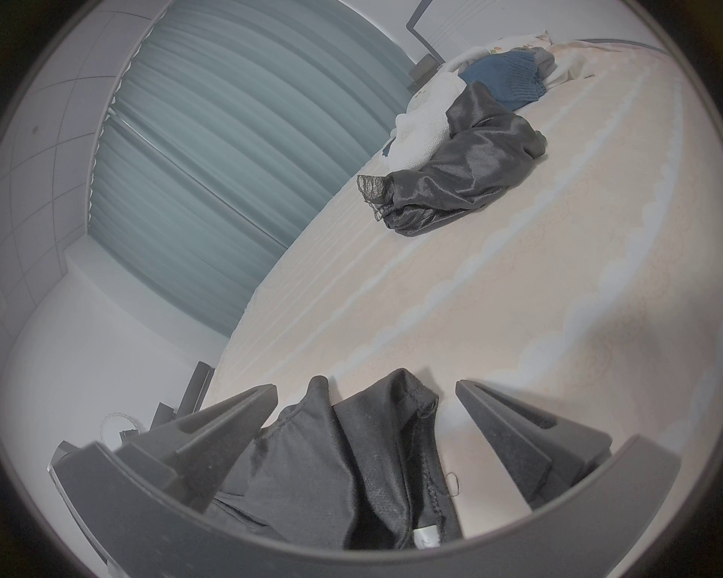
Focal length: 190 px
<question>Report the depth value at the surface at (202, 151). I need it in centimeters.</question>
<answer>~98.9 cm</answer>
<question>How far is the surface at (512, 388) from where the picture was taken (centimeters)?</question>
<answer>~7.2 cm</answer>
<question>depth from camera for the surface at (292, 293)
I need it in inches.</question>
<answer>~18.4 in</answer>
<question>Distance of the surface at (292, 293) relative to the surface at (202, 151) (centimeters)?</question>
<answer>~153.1 cm</answer>
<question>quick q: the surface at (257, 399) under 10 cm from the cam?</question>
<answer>Yes</answer>
